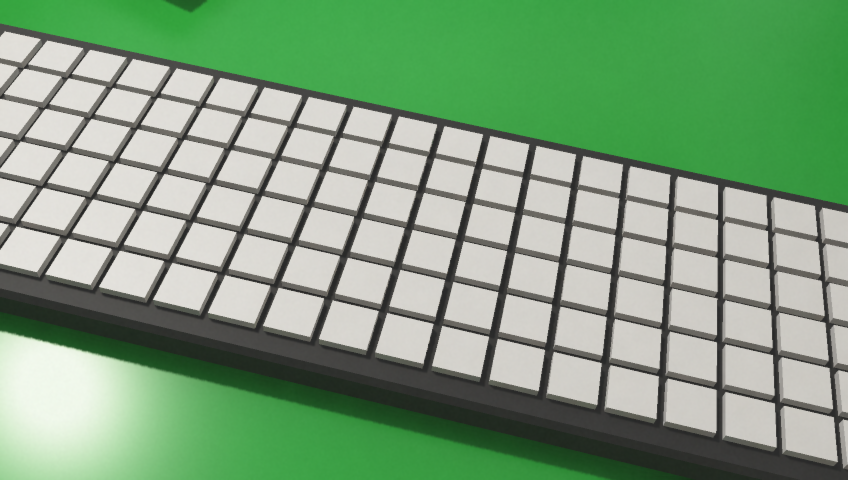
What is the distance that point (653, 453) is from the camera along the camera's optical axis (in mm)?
276

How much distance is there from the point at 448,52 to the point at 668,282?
161 millimetres

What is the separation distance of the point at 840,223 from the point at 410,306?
0.568ft

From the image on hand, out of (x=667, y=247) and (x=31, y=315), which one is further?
(x=667, y=247)

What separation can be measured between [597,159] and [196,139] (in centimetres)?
15.8

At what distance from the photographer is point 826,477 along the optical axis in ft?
0.896

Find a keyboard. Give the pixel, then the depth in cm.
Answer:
[425, 263], 31.0 cm

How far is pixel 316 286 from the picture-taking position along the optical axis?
300 millimetres

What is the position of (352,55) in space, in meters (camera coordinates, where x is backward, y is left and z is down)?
(-0.406, 0.033, -0.085)

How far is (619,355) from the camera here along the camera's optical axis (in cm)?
29.2

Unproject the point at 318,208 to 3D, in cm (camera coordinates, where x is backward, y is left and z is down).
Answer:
(-32.6, 3.9, -1.2)

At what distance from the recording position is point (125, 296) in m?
0.293

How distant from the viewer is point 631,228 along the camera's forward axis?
32.8 centimetres

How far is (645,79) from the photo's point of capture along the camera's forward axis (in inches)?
16.24

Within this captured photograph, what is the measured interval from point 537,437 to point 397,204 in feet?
0.326

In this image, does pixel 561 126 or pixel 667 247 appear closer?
pixel 667 247

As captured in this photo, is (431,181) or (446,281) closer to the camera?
(446,281)

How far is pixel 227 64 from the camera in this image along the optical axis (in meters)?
0.395
